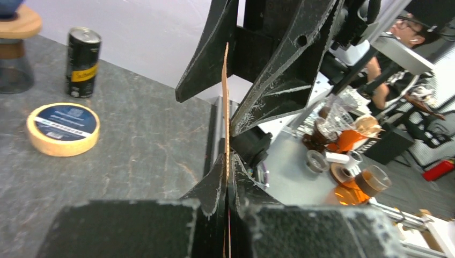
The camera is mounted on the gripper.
**Question:** What is the true length of the black can, not its size in pixels in centimeters? Just the number.
**Answer:** 14.8

